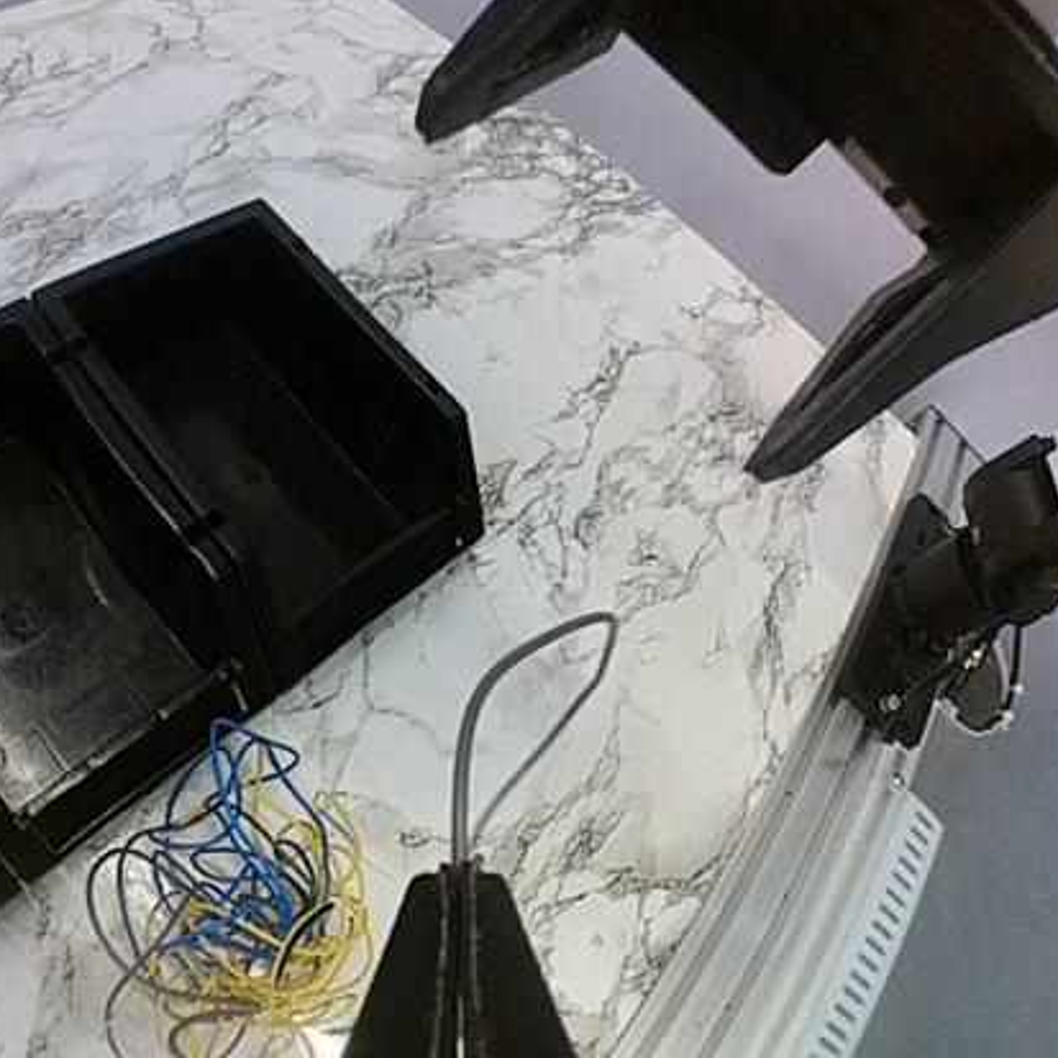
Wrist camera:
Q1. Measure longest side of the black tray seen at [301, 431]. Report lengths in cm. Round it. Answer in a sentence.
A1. Measured end to end, the black tray seen at [301, 431] is approximately 18 centimeters.

